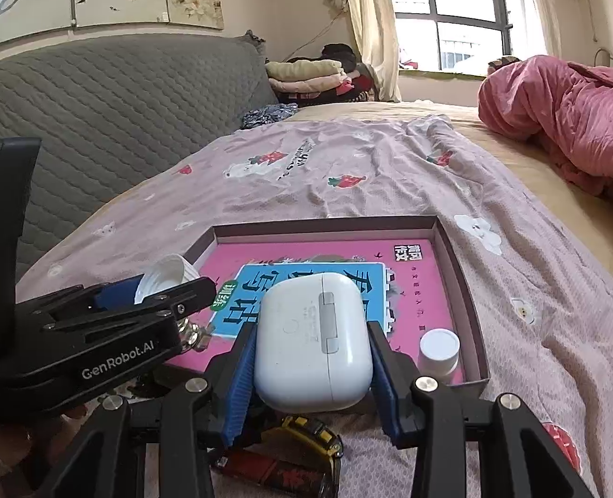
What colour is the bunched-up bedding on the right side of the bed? Pink
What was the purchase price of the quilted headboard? The photo does not show what the headboard cost, so its price cannot be determined.
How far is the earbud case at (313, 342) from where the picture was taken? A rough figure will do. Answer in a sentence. The distance from the camera to the earbud case at (313, 342) is 10 centimetres.
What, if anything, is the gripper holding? A white, rounded case
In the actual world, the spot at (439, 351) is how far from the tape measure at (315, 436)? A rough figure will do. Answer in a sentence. Going straight from the spot at (439, 351) to the tape measure at (315, 436) covers 9 centimetres.
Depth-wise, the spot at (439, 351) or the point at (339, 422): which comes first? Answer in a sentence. Looking at the spot at (439, 351) and the point at (339, 422), what sits nearer the lens is the spot at (439, 351).
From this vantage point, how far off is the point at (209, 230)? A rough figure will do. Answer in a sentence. The distance from the camera to the point at (209, 230) comes out to 39 centimetres.
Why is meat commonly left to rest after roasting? Resting allows the juices to redistribute, so that less liquid is lost when the meat is carved.
